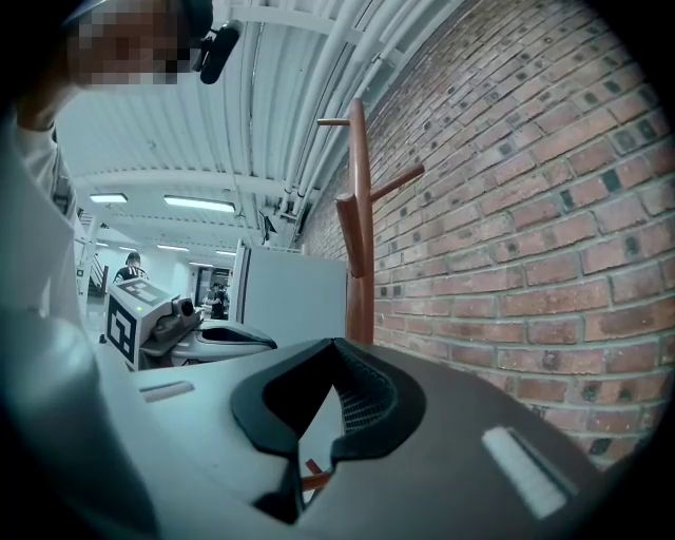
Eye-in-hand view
Q: Is the distance from the camera to the point at (398, 340) smaller than the distance from the camera to the point at (296, 168)? Write 1 for yes and 0 for no.
A: 1
Q: At what distance from the camera does the point at (396, 323) appear? (Unit: mm)
A: Looks like 546 millimetres.
Q: Find the distance between the point at (302, 234) and the camera. (Unit: mm)
A: The point at (302, 234) sits about 2945 millimetres away.
